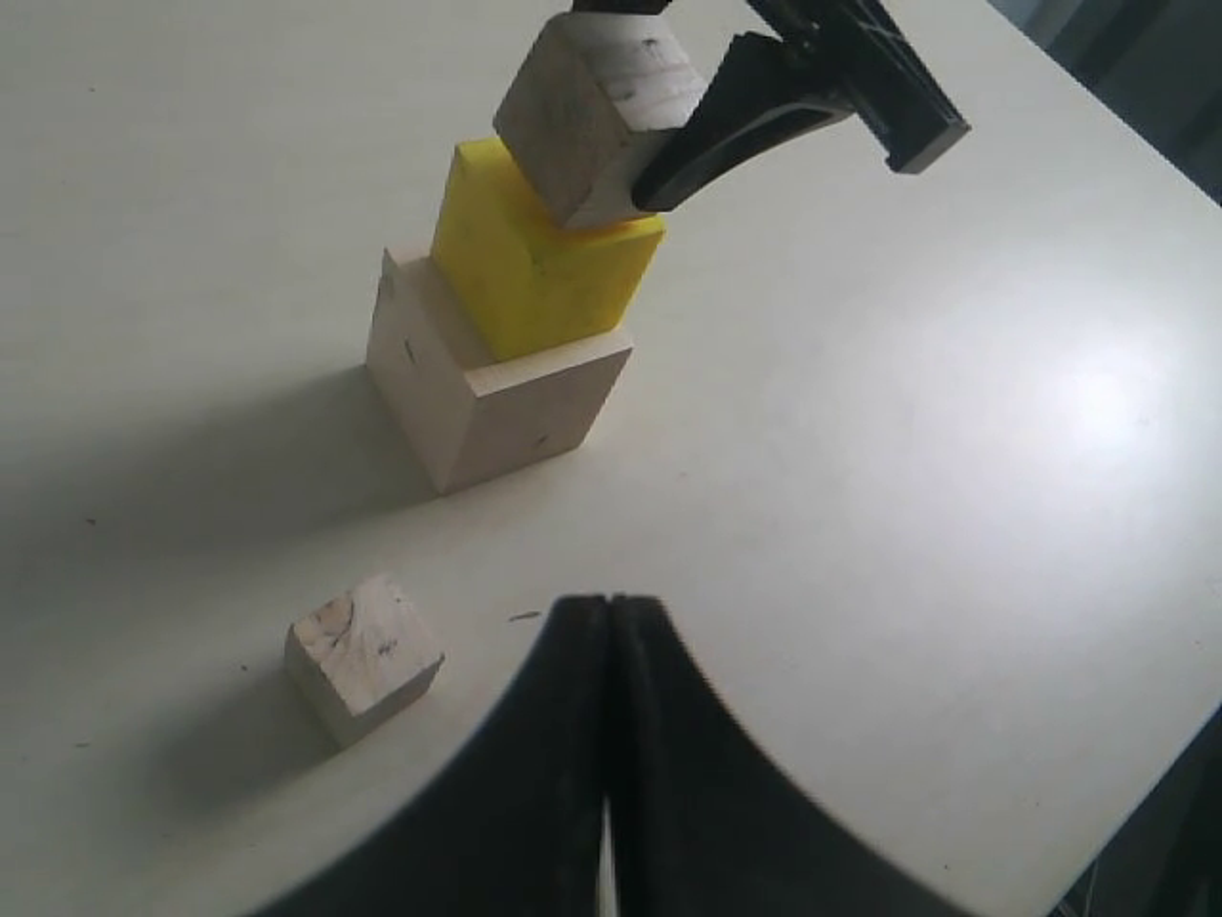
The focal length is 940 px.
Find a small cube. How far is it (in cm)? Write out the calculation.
Position in the image: (363, 658)
Edges: (306, 695), (421, 617)
Span in pixels = sqrt((421 - 306)^2 + (695 - 617)^2) = 139 px
Actual span: about 4.9 cm
Distance from the camera = focal length * actual span / span in pixels = 940 * 4.9 / 139 = 33.1 cm
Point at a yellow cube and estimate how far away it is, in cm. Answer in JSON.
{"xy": [537, 285], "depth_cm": 33.6}
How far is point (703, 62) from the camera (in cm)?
69.5
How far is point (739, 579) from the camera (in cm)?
44.3
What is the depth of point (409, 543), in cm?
40.0
